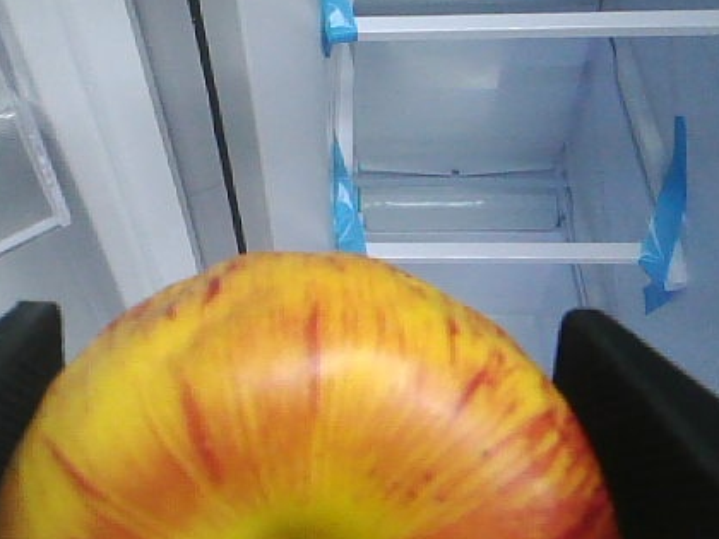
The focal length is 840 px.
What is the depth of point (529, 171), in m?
1.127
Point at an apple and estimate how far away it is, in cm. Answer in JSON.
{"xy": [300, 423], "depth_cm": 8.3}
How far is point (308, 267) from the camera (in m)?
0.101
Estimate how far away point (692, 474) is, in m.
0.078
